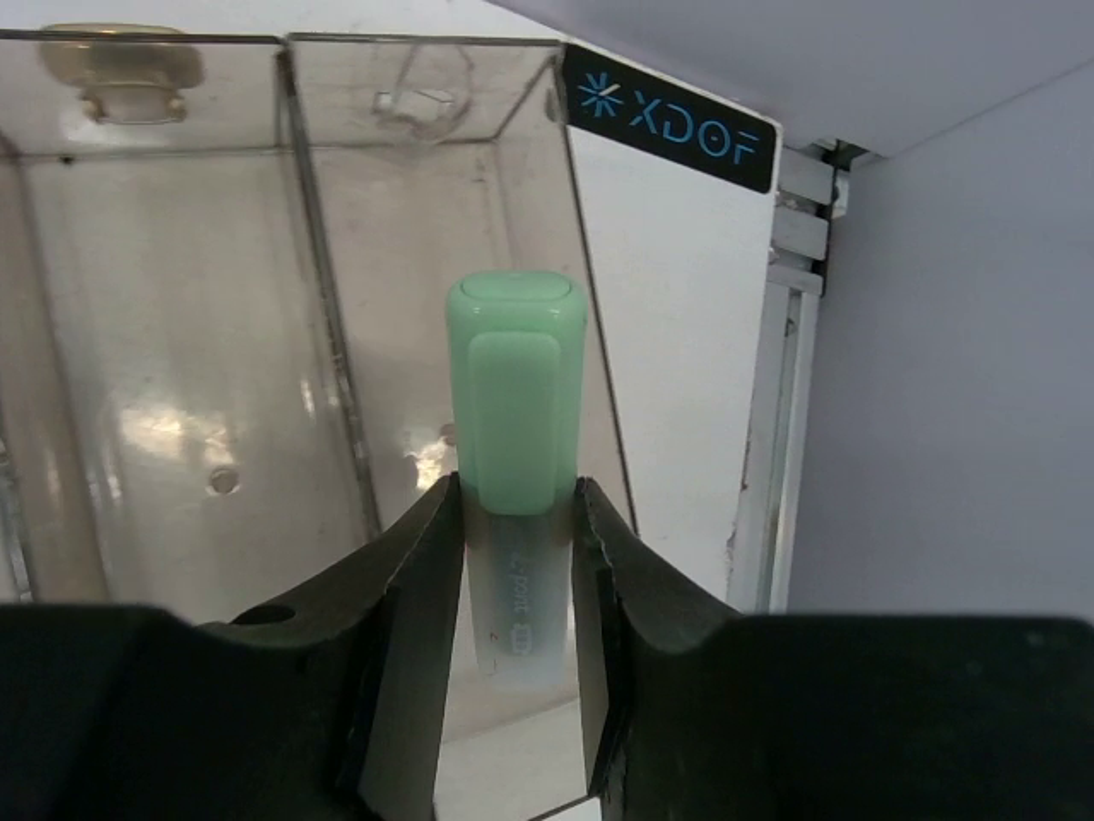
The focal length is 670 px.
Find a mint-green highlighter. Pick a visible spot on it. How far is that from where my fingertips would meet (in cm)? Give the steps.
Where the fingertips would meet: pixel (519, 495), depth ≈ 14.9 cm
Mint-green highlighter: pixel (518, 324), depth ≈ 11.2 cm
Ahead = object depth − fingertip depth = 11.2 − 14.9 = -3.7 cm
Right of the fingertips ≈ 0.2 cm
Down from the fingertips ≈ -3.3 cm
Straight-line distance = √(ahead² + right² + down²) = √((-3.7)² + 0.2² + (-3.3)²) = 5.0 cm
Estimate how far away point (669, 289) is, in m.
0.288
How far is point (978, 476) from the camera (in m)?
0.268
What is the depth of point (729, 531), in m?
0.299
